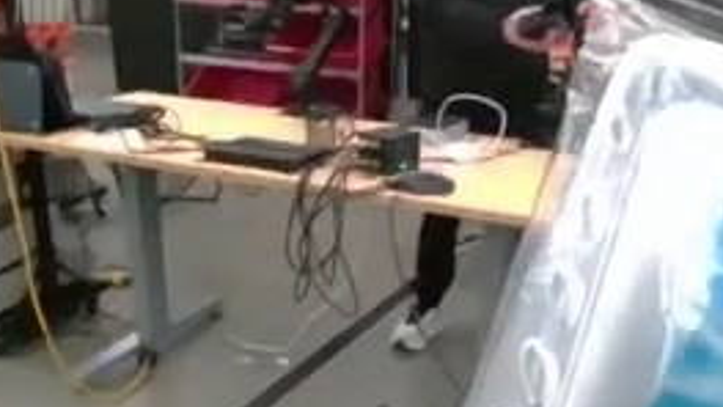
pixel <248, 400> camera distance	9 feet
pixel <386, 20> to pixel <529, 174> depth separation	10 feet
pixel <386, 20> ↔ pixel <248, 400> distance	10 feet
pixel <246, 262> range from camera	13 feet
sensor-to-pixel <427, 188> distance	7 feet
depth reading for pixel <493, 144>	8 feet
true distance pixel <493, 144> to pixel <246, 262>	5 feet
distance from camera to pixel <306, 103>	9 feet
